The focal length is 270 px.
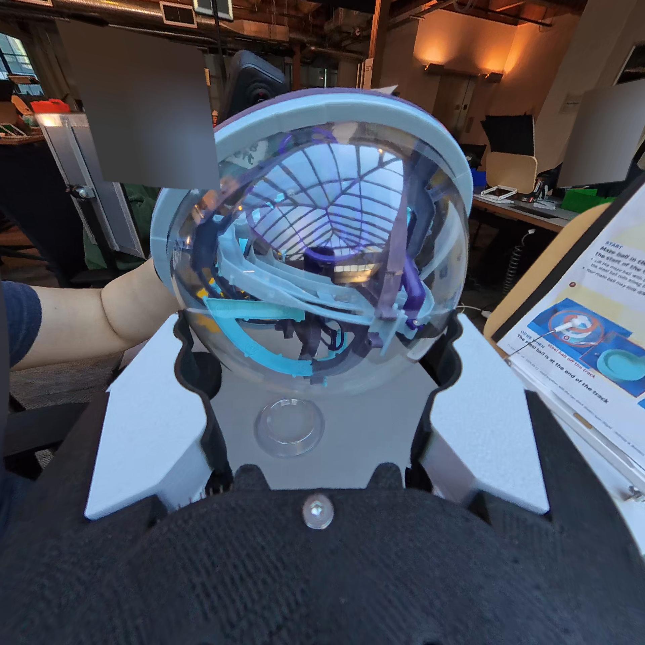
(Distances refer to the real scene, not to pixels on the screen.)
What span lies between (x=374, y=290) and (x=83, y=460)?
0.326 feet

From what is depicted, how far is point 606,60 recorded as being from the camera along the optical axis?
3258 mm

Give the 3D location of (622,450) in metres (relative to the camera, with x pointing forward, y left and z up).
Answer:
(0.278, -0.308, -0.132)

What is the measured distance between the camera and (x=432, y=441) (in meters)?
0.068

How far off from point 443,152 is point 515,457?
0.098m

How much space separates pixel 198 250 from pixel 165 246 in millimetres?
14

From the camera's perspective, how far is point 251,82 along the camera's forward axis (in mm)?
204

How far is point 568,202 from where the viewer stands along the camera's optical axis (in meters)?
1.684

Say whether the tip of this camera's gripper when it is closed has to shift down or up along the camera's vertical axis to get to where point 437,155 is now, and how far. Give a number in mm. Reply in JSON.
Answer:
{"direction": "up", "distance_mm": 47}

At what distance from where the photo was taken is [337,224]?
0.101m

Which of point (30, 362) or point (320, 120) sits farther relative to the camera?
point (30, 362)

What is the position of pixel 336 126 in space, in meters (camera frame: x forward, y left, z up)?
(0.089, -0.005, 0.064)

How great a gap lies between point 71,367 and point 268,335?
6.239 ft

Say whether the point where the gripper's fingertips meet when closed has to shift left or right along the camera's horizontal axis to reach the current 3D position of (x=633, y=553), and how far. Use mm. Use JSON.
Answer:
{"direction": "right", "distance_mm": 57}

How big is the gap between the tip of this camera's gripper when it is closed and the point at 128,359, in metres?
0.547

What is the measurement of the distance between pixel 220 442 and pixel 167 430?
0.015m

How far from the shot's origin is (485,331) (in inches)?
17.00

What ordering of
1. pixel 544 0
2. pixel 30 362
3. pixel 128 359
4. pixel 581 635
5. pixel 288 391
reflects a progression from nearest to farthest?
1. pixel 581 635
2. pixel 288 391
3. pixel 30 362
4. pixel 128 359
5. pixel 544 0

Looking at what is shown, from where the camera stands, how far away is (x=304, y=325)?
0.116m

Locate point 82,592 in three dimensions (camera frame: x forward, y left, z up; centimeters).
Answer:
(4.4, 3.9, -4.4)

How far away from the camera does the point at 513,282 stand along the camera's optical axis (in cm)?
203.4

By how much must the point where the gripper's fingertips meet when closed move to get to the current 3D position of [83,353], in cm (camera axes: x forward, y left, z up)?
(21.5, 32.4, -5.5)

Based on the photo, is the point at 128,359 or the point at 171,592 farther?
the point at 128,359

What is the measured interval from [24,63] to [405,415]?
8.208 m

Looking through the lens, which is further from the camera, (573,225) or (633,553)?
(573,225)

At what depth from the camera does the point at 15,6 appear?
448.9cm

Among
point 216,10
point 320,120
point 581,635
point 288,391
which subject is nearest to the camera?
point 581,635
